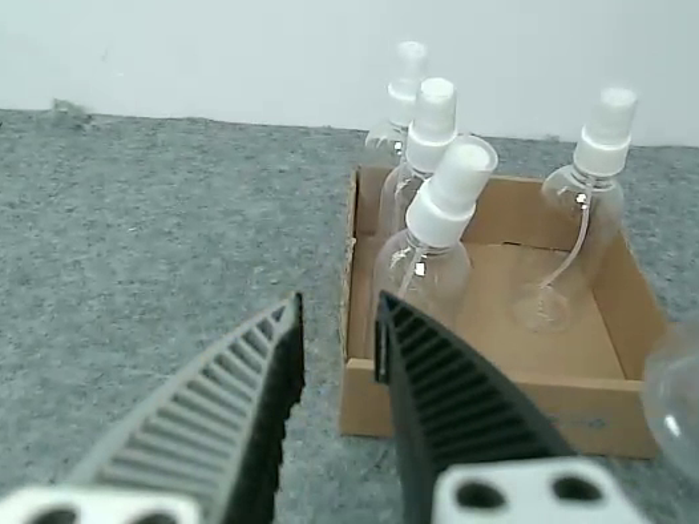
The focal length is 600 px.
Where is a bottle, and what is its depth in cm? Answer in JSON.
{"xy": [582, 192], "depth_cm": 29.0}
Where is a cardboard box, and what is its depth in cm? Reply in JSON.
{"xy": [552, 361], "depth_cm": 31.6}
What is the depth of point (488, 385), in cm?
9.6
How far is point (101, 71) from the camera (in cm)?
45.8
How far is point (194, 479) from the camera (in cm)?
7.8
